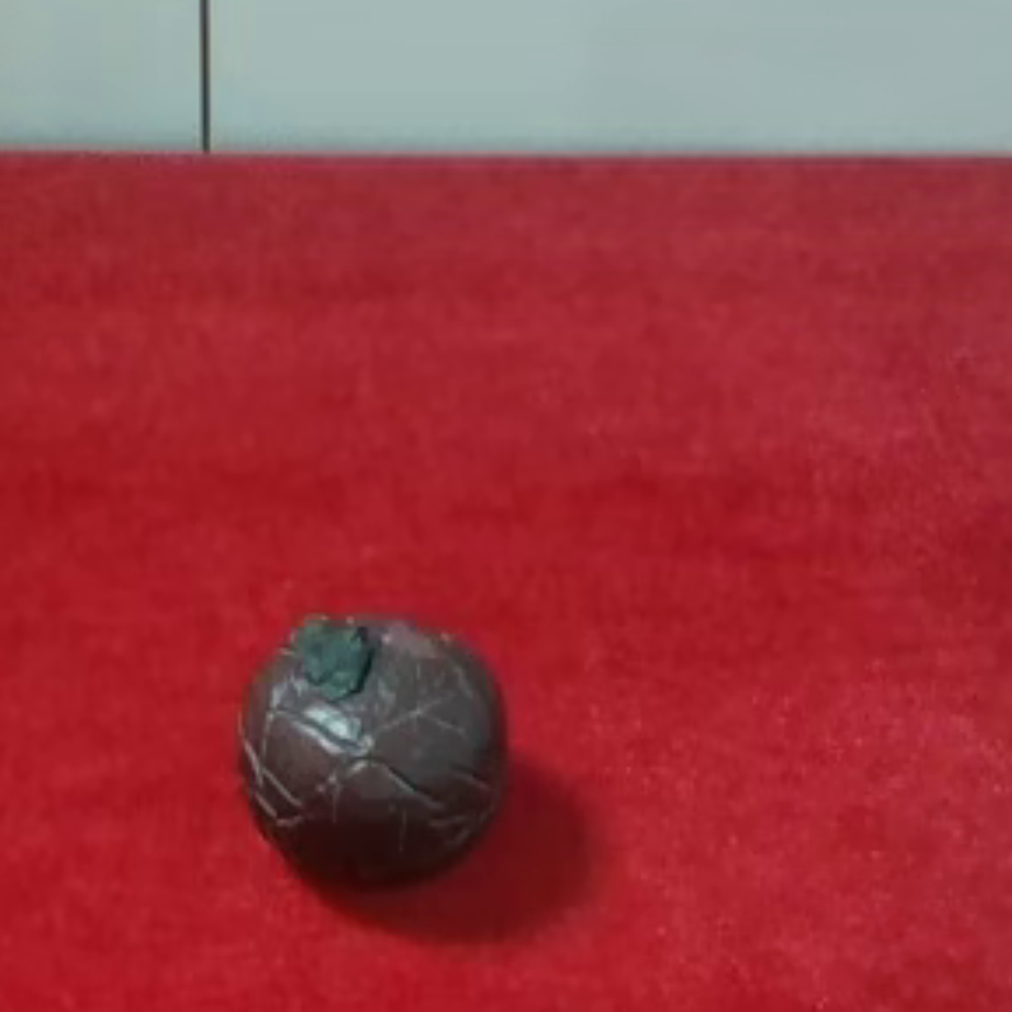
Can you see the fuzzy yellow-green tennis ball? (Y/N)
N.

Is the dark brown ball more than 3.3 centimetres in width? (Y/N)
Y.

